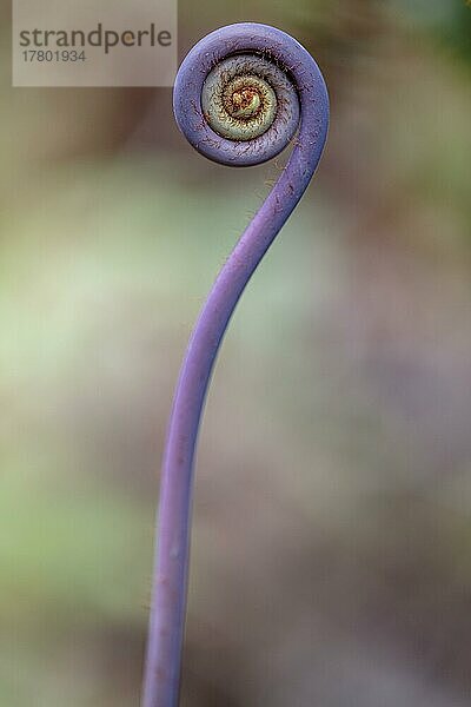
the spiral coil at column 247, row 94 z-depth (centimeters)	25.0
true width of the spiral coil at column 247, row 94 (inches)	1.0
